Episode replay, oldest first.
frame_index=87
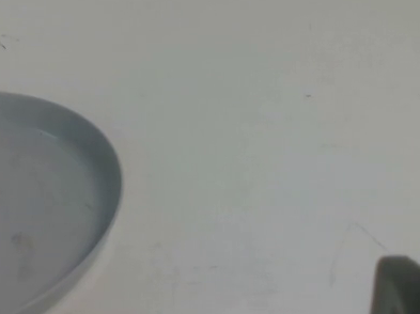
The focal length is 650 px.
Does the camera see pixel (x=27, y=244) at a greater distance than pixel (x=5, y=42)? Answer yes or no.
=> No
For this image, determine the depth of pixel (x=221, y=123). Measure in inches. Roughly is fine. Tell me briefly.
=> About 16 inches from the camera.
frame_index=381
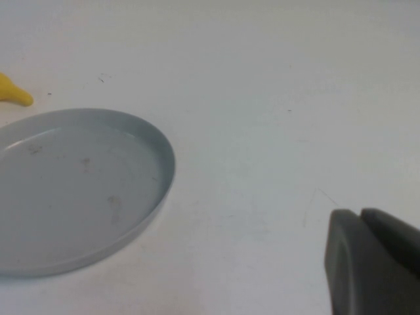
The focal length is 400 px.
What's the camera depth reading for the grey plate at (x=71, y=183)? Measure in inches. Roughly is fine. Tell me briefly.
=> About 13 inches.
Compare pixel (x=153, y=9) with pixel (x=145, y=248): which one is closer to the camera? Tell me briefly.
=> Pretty sure it's pixel (x=145, y=248).
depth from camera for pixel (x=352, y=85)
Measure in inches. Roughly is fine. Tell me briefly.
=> Depth: 19 inches.
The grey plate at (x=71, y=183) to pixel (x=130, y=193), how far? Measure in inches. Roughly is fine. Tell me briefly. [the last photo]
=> Straight line: 2 inches.
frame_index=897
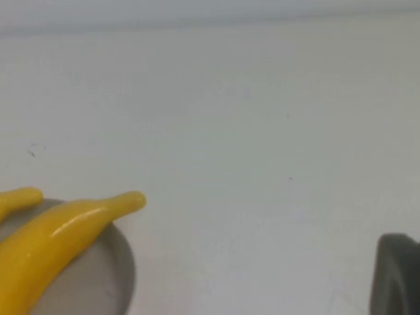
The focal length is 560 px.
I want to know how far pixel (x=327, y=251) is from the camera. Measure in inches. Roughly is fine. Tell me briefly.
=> About 15 inches from the camera.
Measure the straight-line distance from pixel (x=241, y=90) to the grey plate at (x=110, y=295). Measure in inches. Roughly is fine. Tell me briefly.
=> It comes to 12 inches.
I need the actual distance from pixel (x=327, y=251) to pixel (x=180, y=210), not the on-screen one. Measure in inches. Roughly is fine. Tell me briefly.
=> Around 4 inches.
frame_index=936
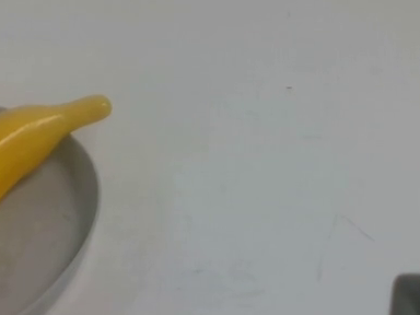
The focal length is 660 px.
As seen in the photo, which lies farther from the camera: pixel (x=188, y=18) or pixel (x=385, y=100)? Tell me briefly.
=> That's pixel (x=188, y=18).
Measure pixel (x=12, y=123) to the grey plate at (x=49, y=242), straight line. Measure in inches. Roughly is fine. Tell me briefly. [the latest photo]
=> Around 3 inches.
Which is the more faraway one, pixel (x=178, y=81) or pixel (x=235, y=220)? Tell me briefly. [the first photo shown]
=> I think pixel (x=178, y=81).
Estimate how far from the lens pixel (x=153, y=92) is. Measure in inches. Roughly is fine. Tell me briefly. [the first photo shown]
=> I'd estimate 17 inches.
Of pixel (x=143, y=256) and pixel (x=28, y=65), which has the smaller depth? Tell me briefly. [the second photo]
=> Pixel (x=143, y=256) sits closer.
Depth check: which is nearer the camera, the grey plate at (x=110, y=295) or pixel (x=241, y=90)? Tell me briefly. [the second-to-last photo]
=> That would be the grey plate at (x=110, y=295).
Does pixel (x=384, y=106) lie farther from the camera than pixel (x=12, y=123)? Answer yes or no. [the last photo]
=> Yes
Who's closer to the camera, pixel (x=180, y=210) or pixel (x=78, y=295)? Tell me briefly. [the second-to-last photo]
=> pixel (x=78, y=295)
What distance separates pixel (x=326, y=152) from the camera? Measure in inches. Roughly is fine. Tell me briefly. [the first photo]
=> The camera is 15 inches from pixel (x=326, y=152).
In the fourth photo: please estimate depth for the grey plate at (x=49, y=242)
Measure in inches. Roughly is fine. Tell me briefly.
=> The depth is 13 inches.
